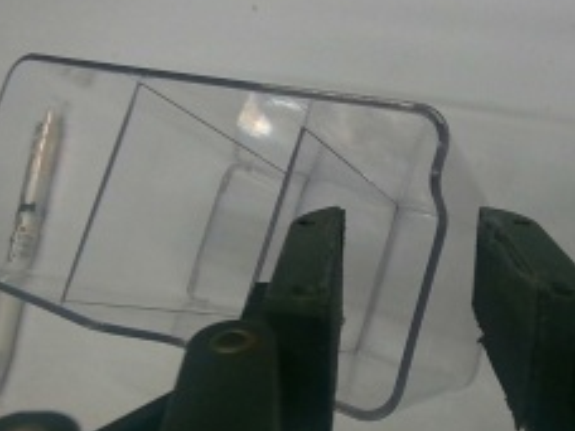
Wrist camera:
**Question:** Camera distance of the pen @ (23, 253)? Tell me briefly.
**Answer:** I'd say 30.3cm.

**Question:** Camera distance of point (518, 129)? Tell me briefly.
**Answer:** I'd say 18.6cm.

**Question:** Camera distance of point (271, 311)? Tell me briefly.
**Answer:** I'd say 7.8cm.

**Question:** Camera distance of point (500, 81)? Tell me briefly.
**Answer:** I'd say 19.3cm.

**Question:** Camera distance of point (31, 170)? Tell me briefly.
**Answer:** I'd say 31.6cm.

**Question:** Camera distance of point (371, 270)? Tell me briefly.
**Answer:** I'd say 20.6cm.

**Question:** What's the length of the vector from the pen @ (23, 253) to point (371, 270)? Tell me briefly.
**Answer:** Roughly 19.3cm.

